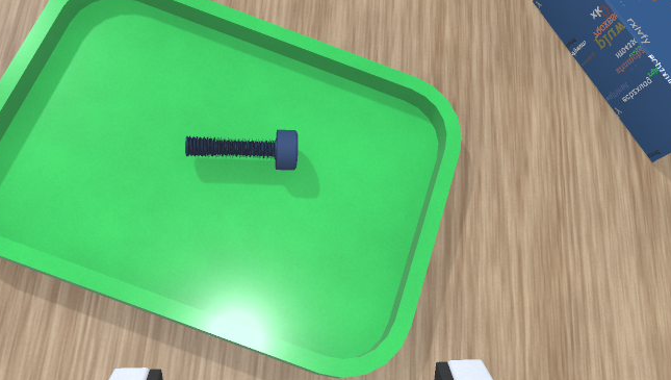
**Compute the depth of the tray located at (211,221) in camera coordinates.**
Around 21 centimeters.

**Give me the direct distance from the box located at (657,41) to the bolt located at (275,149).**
Around 16 centimeters.

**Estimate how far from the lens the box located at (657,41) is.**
Around 23 centimeters.

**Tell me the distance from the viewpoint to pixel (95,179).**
Around 21 centimeters.

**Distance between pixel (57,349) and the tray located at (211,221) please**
Around 7 centimeters.

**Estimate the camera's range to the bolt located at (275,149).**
Around 21 centimeters.

